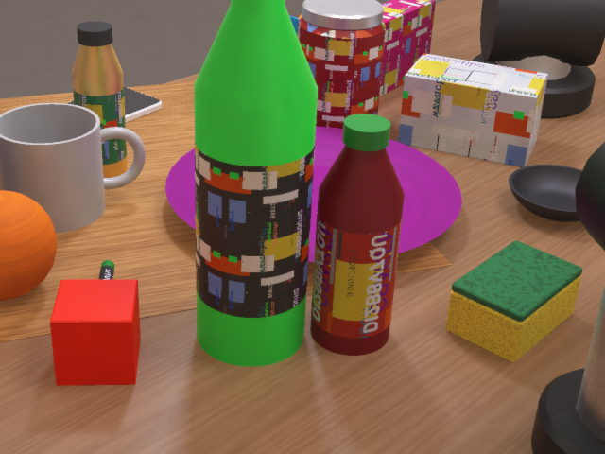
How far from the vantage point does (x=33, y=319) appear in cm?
69.0

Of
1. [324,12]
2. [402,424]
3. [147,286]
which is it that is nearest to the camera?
[402,424]

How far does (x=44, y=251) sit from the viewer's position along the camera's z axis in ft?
2.256

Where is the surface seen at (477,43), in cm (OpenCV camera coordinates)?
(23.1, -24.2, 127.7)

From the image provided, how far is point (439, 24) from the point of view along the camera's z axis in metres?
1.341

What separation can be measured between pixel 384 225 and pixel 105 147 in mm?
343

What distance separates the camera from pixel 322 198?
62.9 centimetres

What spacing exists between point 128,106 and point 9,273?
14.88 inches

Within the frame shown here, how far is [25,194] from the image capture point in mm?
778

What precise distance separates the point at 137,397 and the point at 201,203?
13.1 cm

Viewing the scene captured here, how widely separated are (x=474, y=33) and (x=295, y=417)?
83.2 centimetres

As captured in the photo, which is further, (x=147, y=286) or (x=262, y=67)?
(x=147, y=286)

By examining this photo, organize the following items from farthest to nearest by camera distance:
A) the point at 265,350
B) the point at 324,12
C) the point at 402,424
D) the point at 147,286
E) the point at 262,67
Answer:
the point at 324,12
the point at 147,286
the point at 265,350
the point at 402,424
the point at 262,67

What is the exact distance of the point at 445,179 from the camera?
0.871m

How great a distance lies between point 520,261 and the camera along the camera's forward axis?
0.711m

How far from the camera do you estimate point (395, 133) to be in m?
1.006

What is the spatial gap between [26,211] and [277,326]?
198 millimetres

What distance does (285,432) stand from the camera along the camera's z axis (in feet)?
1.963

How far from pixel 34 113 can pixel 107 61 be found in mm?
76

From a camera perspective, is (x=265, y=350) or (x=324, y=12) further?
(x=324, y=12)

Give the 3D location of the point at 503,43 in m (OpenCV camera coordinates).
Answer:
(0.215, -0.196, 1.037)

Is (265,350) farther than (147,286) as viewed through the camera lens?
No

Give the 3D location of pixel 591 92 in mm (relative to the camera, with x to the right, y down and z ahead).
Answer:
(321, -150, 1075)
